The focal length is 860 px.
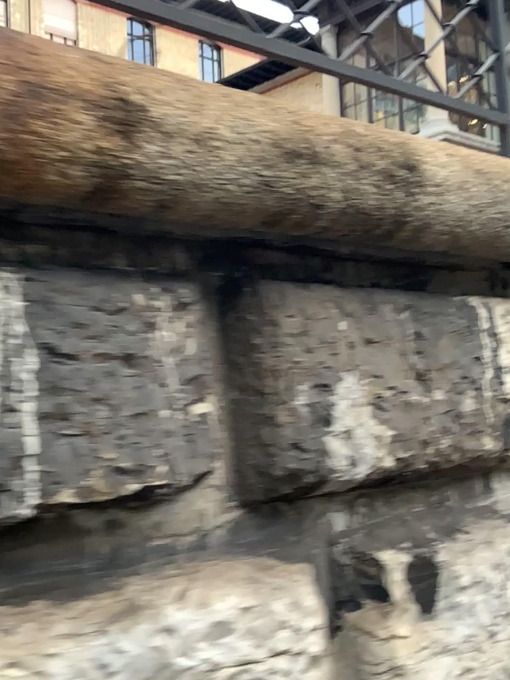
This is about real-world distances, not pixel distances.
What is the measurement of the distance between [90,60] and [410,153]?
0.60 meters

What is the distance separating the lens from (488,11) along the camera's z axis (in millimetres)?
2020

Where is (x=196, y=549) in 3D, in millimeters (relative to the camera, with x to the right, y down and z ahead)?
(-84, 299, 1236)

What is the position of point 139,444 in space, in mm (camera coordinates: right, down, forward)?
(-148, 134, 1103)

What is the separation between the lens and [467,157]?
1529mm

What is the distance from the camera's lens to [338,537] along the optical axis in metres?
1.42

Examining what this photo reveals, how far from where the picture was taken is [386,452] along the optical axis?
4.76ft

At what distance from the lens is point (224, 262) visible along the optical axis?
4.45 ft

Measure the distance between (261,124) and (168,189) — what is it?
0.17 meters

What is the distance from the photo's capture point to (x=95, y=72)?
0.97 meters

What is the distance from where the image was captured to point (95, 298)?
1089 mm

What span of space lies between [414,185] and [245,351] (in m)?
0.39

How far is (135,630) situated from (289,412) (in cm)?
40

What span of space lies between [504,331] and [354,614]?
679 millimetres

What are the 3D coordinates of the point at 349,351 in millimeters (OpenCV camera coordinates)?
(155, 18, 1418)

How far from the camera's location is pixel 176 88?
106 cm

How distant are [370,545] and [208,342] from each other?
18.9 inches

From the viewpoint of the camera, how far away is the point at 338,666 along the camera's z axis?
4.52ft
